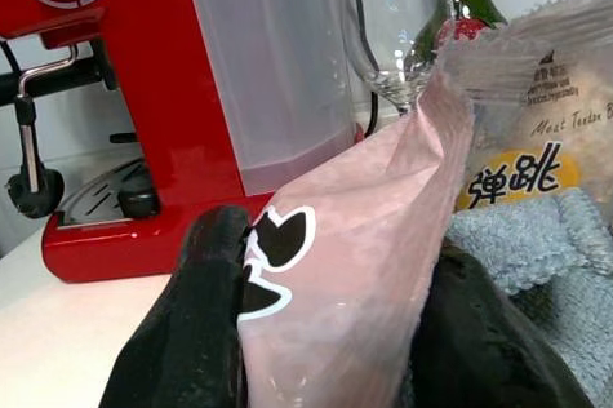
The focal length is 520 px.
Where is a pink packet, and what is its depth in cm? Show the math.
Location: (343, 245)
Edges: (247, 258), (421, 311)
Size in the image = √((421 − 247)² + (311 − 258)²) = 182 px
Actual size ≈ 2.5 cm
Depth = focal length × actual size ÷ size in the image = 520 × 2.5 ÷ 182 = 7.1 cm
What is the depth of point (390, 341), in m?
0.063
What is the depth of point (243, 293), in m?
0.070
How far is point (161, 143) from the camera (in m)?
0.352
